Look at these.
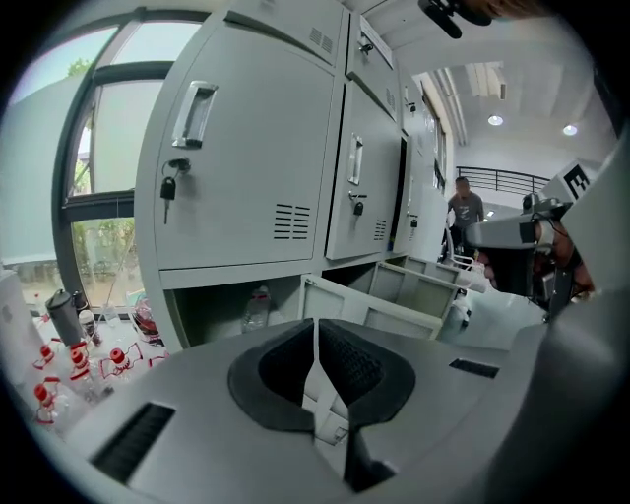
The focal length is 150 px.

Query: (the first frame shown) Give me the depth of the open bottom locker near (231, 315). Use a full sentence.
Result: Looking through the camera, the open bottom locker near (231, 315) is about 41.6 cm away.
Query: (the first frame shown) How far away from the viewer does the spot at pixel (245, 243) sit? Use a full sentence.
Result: The picture puts the spot at pixel (245, 243) at a depth of 21.7 cm.
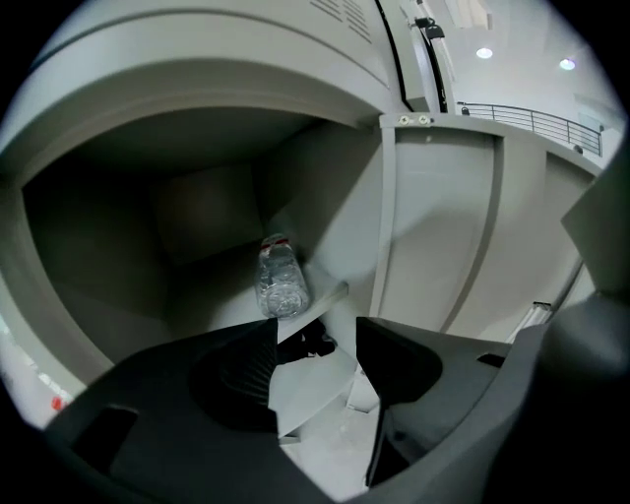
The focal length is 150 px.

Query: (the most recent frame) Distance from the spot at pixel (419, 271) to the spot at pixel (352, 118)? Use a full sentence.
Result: The direct distance between the spot at pixel (352, 118) and the spot at pixel (419, 271) works out to 15.1 cm.
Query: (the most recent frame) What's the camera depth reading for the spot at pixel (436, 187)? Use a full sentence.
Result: The depth of the spot at pixel (436, 187) is 9.7 cm.
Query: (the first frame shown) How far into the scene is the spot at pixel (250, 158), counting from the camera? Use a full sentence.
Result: The camera sees the spot at pixel (250, 158) at a depth of 18.8 cm.
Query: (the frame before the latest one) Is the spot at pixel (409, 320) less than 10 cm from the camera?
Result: No
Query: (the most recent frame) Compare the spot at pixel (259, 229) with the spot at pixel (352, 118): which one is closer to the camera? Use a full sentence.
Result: Looking at the spot at pixel (259, 229) and the spot at pixel (352, 118), what sits nearer the lens is the spot at pixel (352, 118).
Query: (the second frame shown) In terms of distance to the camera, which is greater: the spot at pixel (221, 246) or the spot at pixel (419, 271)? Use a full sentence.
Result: Between the spot at pixel (221, 246) and the spot at pixel (419, 271), the greater distance from the camera belongs to the spot at pixel (221, 246).
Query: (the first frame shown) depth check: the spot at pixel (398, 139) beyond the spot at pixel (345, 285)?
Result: No
